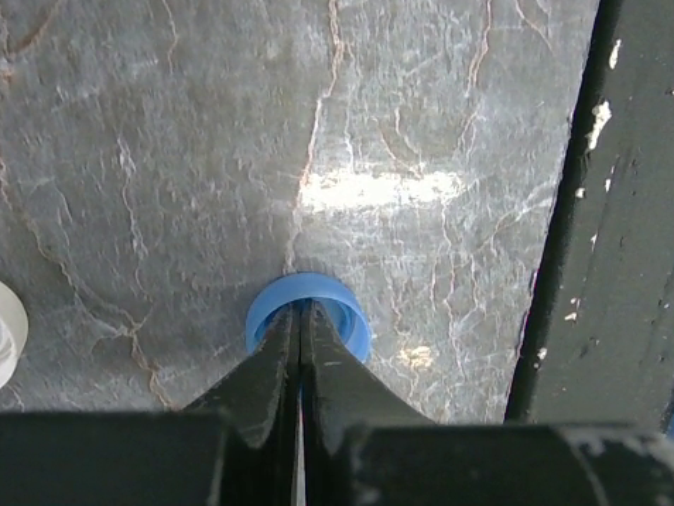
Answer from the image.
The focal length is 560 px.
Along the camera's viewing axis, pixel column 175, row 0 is 4.5 inches out.
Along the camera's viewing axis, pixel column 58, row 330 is 5.5 inches out.
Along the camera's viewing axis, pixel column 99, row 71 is 4.5 inches out.
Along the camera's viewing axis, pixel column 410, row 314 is 6.3 inches out.
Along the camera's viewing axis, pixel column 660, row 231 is 6.6 inches out.
